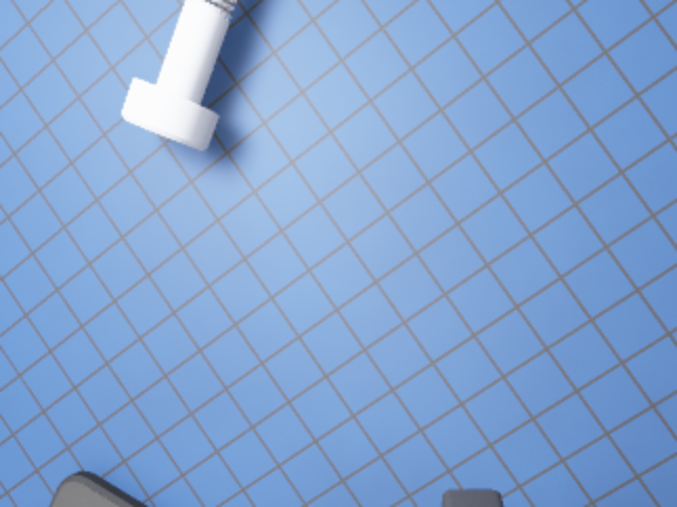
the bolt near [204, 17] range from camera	8.3 in
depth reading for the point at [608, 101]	8.1 in
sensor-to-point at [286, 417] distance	9.0 in
